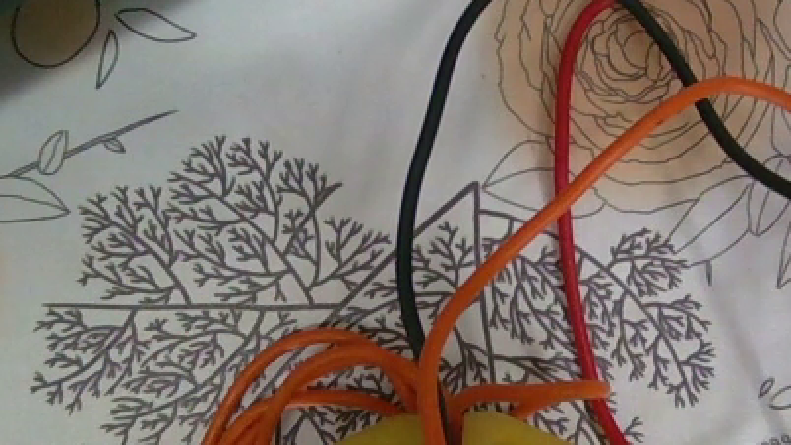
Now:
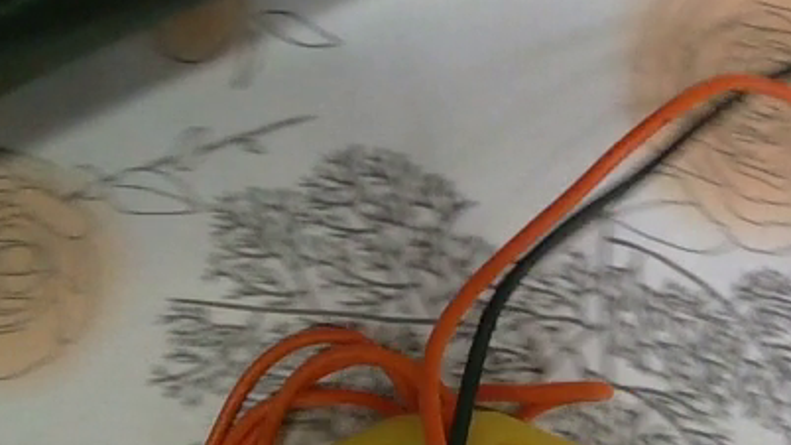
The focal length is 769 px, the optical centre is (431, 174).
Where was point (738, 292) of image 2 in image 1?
[615, 254]
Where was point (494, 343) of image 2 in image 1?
[373, 324]
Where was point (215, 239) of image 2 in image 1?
[85, 241]
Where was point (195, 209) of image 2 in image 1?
[63, 213]
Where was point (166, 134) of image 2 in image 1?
[29, 140]
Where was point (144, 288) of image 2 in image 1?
[18, 296]
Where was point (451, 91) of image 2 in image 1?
[313, 75]
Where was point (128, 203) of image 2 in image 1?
out of view
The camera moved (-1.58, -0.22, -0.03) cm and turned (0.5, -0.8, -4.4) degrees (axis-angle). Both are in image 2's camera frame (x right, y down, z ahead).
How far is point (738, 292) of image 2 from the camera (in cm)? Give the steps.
Match in image 1: (615, 254)
Lens distortion: small
With the camera's turn undone = (615, 254) rotated by (-0.5, 0.8, 4.4) degrees = (620, 275)
Parallax in x = 620 - 738 = -118 px
Pixels from centre = 620 - 431 = 189 px
Depth = (focal length × move right - pixels from centre × move ahead) / parallax = (769 × (-1.58) - 189 × (-0.03)) / (-118) = (-1215.02 - (-5.67)) / (-118) = -1209.35 / (-118) = 10.2 cm
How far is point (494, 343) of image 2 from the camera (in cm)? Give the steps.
Match in image 1: (373, 324)
Lens distortion: small
With the camera's turn undone = (373, 324) rotated by (-0.5, 0.8, 4.4) degrees = (372, 326)
Parallax in x = 372 - 494 = -122 px
Pixels from centre = 372 - 431 = -59 px
Depth = (focal length × move right - pixels from centre × move ahead) / parallax = (769 × (-1.58) - (-59) × (-0.03)) / (-122) = (-1215.02 - 1.77) / (-122) = -1216.79 / (-122) = 10.0 cm
